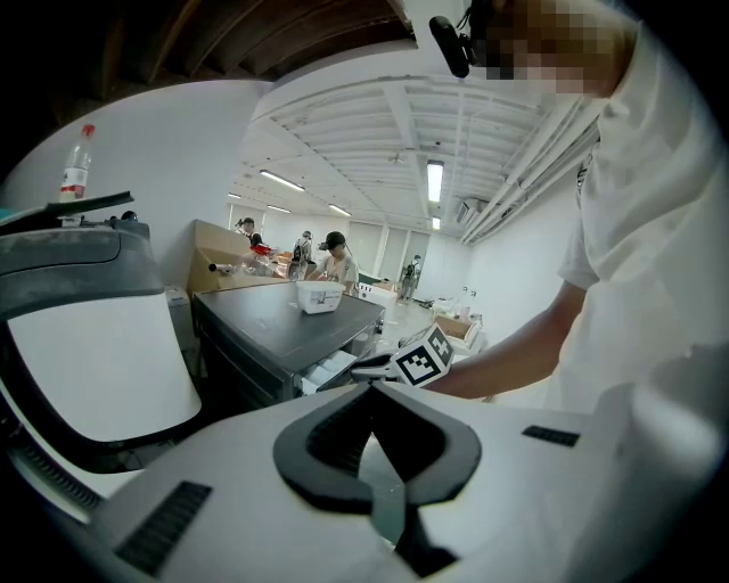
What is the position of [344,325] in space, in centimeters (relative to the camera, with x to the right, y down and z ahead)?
(-7.0, 9.6, 53.0)

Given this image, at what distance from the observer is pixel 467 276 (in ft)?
14.020

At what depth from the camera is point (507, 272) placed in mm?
2106

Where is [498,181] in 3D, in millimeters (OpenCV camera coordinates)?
(1868, -1611, 1824)

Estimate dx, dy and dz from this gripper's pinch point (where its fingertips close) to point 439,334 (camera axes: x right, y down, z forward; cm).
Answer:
(11.1, 1.2, 15.6)

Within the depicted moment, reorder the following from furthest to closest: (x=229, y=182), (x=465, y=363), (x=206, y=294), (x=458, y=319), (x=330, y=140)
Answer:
(x=458, y=319)
(x=330, y=140)
(x=229, y=182)
(x=206, y=294)
(x=465, y=363)

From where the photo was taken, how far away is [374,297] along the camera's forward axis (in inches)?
141.50

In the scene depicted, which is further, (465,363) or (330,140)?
(330,140)

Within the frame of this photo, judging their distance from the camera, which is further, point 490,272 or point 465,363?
point 490,272

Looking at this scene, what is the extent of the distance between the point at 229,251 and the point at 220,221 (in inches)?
13.14

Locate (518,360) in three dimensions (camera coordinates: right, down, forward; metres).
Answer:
(0.218, 0.095, 0.190)

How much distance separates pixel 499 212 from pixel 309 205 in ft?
15.685

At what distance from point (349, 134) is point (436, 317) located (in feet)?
10.051

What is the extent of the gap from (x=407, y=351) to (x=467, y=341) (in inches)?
105.30

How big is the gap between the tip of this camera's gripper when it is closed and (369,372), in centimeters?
22.1

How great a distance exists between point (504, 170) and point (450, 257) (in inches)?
119.81

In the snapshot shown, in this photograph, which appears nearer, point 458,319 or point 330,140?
point 330,140

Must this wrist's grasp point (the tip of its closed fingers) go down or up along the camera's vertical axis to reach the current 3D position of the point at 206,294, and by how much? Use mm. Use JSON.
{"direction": "up", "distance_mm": 54}

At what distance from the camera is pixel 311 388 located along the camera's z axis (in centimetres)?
32.8

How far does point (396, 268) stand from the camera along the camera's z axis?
4.833 metres

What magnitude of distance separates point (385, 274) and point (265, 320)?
4.626 m

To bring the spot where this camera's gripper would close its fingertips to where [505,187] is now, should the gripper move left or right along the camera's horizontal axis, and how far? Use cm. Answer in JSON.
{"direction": "right", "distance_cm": 155.1}

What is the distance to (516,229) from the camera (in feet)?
6.538

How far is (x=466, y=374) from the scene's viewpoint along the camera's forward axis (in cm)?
23.2

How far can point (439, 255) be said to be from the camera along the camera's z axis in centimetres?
447.9

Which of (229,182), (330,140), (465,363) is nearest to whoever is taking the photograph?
(465,363)

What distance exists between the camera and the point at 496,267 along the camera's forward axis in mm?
2623
